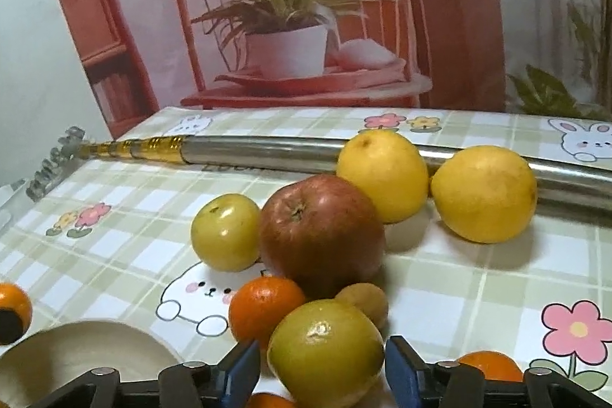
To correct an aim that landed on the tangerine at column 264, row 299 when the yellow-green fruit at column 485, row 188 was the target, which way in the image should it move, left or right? Right.
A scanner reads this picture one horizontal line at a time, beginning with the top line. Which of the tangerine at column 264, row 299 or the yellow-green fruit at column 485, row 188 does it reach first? The yellow-green fruit.
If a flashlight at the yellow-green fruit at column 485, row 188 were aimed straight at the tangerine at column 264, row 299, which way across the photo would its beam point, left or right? Left.
